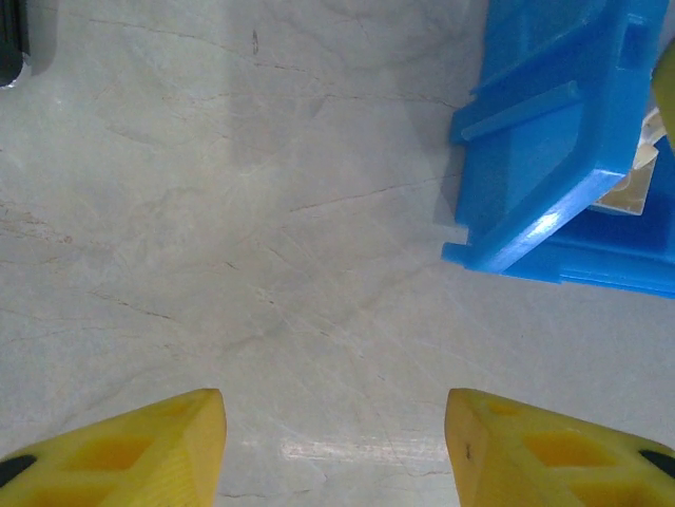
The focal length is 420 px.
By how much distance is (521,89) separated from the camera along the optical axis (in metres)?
0.15

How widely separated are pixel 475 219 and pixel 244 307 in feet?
0.40

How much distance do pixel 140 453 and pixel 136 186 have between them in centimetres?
15.5

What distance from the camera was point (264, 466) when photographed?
219 millimetres

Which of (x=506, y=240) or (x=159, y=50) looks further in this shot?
(x=159, y=50)

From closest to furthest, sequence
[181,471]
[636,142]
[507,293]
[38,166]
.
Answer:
[181,471], [636,142], [38,166], [507,293]

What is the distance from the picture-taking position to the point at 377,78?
205 millimetres

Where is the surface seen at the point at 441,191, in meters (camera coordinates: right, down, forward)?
(0.057, -0.033, 0.215)

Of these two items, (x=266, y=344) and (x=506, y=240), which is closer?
(x=506, y=240)

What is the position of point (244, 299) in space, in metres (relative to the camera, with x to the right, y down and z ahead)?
(-0.044, 0.022, 0.208)

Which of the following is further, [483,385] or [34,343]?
[483,385]

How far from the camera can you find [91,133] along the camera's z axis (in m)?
0.19

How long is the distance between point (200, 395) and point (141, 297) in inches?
5.28

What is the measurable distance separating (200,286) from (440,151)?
0.457 feet

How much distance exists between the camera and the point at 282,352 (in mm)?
214

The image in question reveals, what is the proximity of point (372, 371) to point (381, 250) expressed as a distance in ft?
0.21

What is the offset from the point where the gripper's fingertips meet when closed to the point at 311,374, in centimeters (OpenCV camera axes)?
(-1.1, 2.7, 12.4)

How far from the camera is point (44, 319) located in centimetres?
19.7

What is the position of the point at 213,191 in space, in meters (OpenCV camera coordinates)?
(-0.057, -0.031, 0.201)

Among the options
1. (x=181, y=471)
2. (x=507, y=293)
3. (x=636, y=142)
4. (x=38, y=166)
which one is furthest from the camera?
(x=507, y=293)

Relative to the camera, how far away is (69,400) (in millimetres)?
202

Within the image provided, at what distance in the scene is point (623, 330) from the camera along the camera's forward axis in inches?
9.34

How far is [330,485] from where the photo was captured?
22.5cm

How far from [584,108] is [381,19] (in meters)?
0.12

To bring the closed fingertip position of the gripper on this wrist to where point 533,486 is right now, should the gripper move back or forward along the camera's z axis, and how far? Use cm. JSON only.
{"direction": "back", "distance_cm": 3.7}

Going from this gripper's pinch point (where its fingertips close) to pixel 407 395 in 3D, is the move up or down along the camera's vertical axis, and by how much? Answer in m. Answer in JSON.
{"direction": "down", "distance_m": 0.041}

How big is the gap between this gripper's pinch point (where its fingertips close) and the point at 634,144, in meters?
0.10
